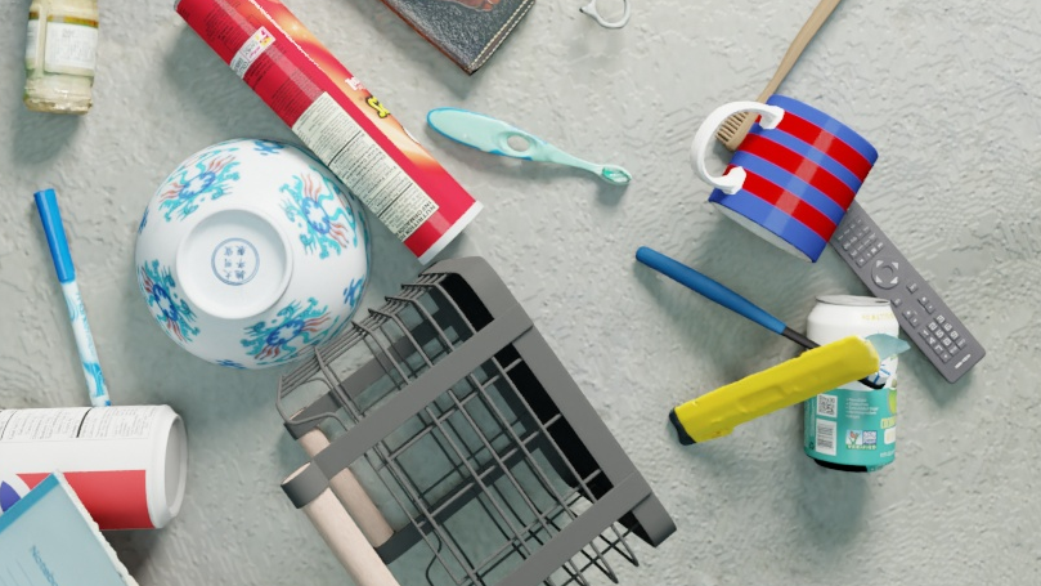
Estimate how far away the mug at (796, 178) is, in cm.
70.9
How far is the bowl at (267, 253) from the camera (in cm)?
69.7
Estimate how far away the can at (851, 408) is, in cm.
72.8
